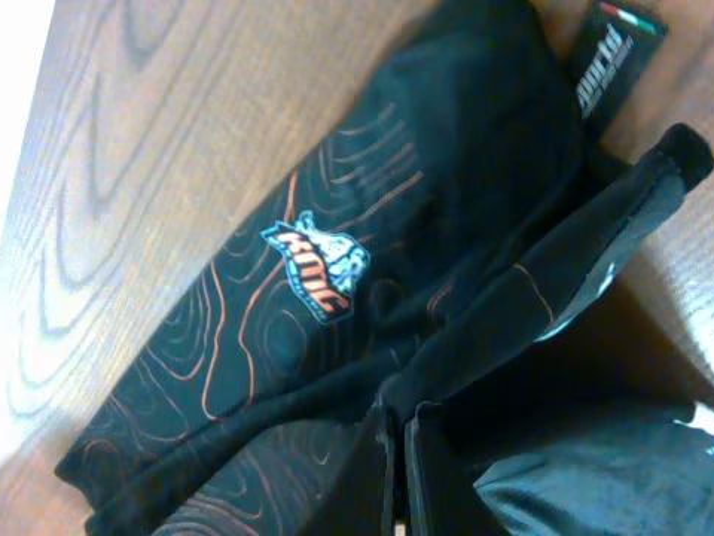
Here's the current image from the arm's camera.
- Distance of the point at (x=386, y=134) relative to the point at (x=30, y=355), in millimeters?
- 521 millimeters
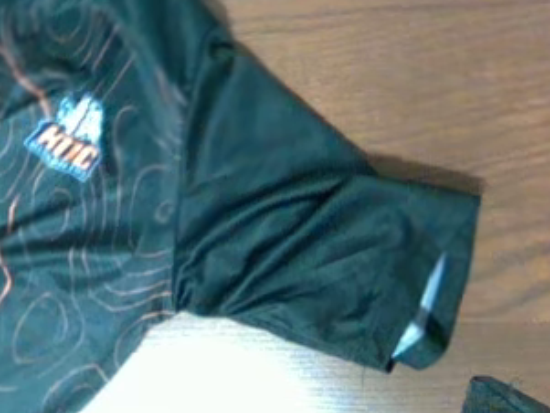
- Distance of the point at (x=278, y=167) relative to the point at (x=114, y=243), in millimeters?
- 130 millimeters
